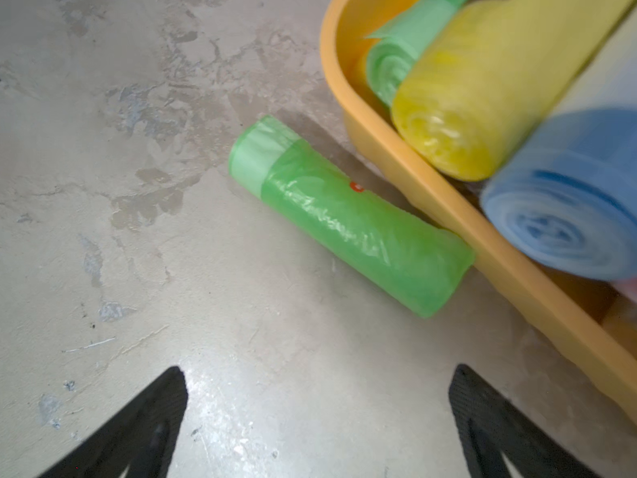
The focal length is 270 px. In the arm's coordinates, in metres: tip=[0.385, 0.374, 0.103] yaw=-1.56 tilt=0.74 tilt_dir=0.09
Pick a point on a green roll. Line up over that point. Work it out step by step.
Green roll: at (348, 219)
Going straight down, the gripper lands at: (326, 355)
Offset right in the picture ≈ 0.015 m
Offset up in the picture ≈ 0.073 m
Picture right, in the arm's axes = (cos(yaw), sin(yaw)) = (cos(-1.56), sin(-1.56)) = (0.011, -1.000)
Picture up, in the arm's axes = (-sin(yaw), cos(yaw)) = (1.000, 0.011)
Move = offset right × picture right + offset up × picture up = 0.015 × (0.011, -1.000) + 0.073 × (1.000, 0.011) = (0.073, -0.014) m
Goal = tip + move = (0.385, 0.374) + (0.073, -0.014) = (0.458, 0.360) m
Distance to move = √(0.073² + (-0.014)²) = 0.074 m
Lined up already (within 0.02 m)? 0.074 ≥ 0.02, so no
